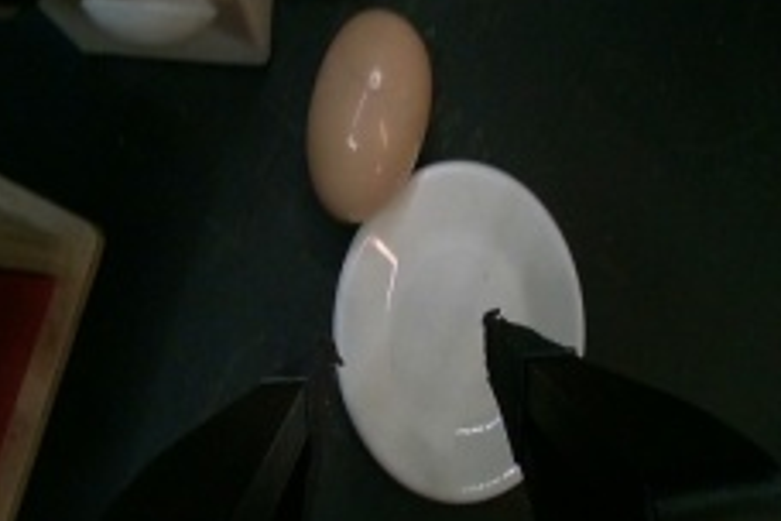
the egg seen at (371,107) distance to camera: 19.1 cm.
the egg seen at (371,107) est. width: 4.3 cm.
